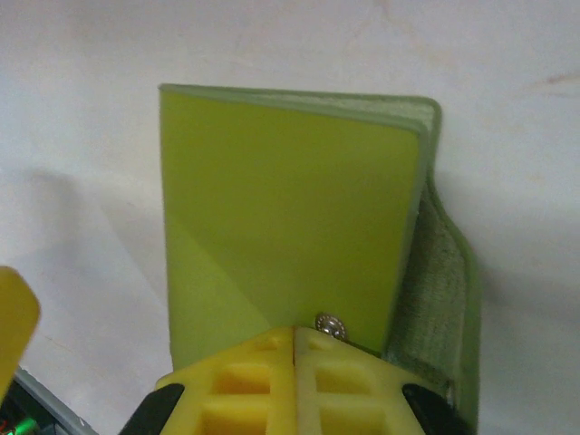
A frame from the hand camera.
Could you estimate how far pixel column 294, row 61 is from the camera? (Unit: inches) 3.6 in
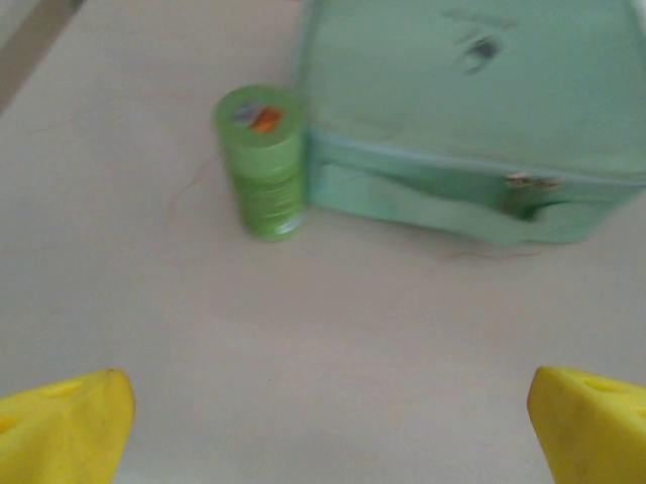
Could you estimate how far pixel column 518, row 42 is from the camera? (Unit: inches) 11.2 in
